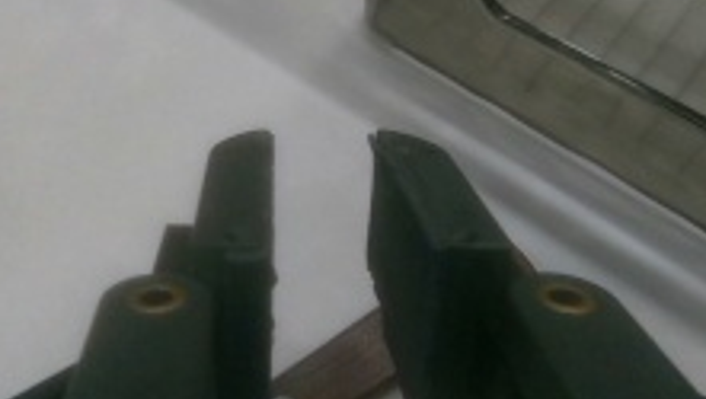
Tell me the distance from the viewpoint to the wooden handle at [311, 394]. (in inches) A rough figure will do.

6 inches.

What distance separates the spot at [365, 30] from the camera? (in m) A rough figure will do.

0.20 metres.

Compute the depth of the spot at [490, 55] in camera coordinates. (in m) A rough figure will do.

0.17 metres.

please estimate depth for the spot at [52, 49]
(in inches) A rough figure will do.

7 inches.

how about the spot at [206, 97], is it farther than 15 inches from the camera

Nope.

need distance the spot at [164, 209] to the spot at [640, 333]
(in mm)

123 millimetres.

